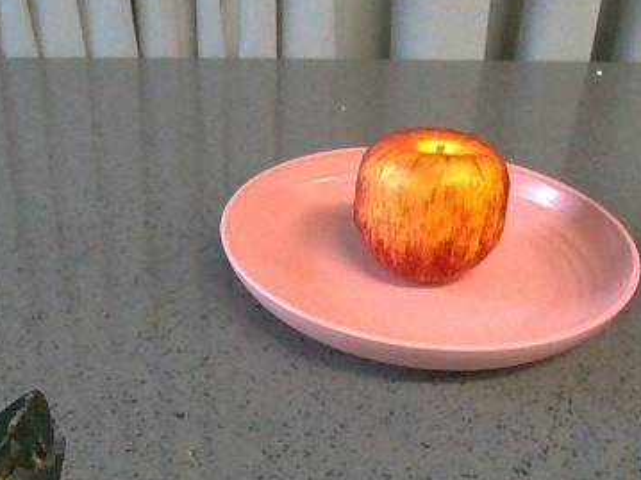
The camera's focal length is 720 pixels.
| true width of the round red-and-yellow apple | 65 millimetres |
